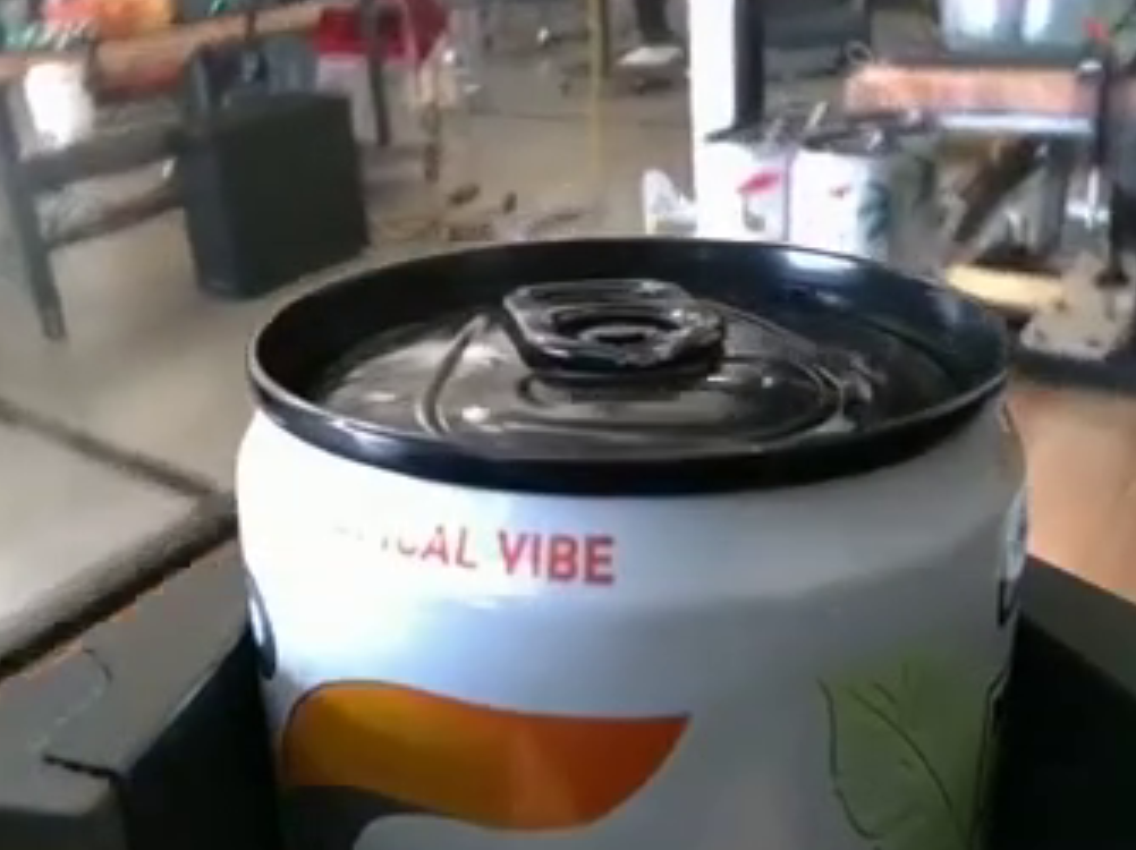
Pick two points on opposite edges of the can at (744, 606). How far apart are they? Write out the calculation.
Physical span ≈ 5.0 cm
Opposite edges: (256, 606), (1015, 606)
Span in pixels = 1015 − 256 = 759 px
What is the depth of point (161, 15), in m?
3.790
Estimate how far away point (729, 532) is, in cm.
6.3
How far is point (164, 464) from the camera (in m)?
2.716
